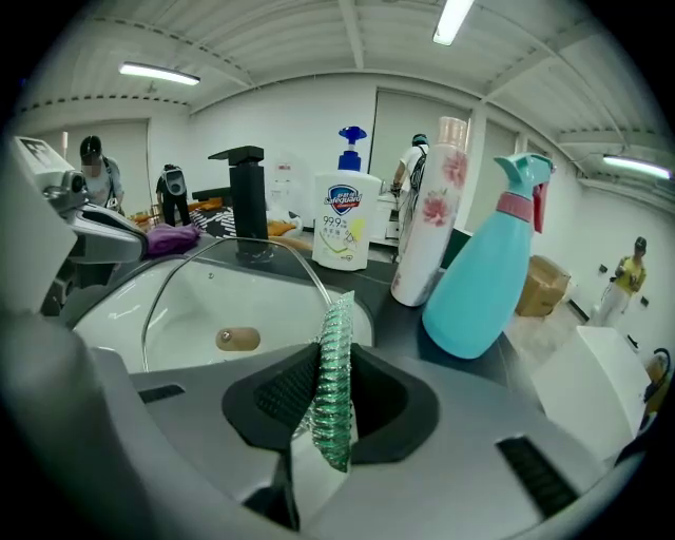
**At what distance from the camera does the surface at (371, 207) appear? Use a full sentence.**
From the lens, the surface at (371, 207) is about 20.3 cm away.

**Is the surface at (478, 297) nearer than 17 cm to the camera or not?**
yep

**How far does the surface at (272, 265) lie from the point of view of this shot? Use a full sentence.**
Looking through the camera, the surface at (272, 265) is about 24.5 cm away.

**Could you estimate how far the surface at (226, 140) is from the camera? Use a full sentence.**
From where the picture was taken, the surface at (226, 140) is about 217.0 cm away.

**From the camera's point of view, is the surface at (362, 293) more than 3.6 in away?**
yep

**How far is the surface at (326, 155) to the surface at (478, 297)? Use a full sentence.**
The surface at (326, 155) and the surface at (478, 297) sit about 272.1 cm from each other.

